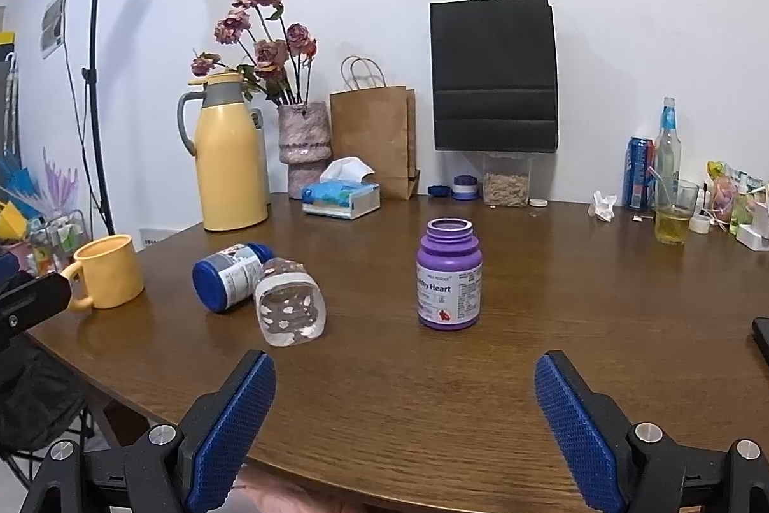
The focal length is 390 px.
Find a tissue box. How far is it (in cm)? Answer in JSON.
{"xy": [349, 201], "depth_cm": 73.5}
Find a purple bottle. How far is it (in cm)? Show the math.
Pixel: (448, 255)
Edges: (417, 274), (480, 274)
Span in pixels = 480 - 417 = 63 px
Actual span ≈ 5.9 cm
Depth = focal length × actual span / span in pixels = 390 × 5.9 / 63 = 36.5 cm
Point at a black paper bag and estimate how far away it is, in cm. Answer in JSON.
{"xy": [494, 48], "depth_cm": 68.5}
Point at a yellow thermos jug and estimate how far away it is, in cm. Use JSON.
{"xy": [225, 148], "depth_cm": 66.4}
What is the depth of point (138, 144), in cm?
120.1
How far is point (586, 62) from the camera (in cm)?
73.8
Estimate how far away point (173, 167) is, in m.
1.18
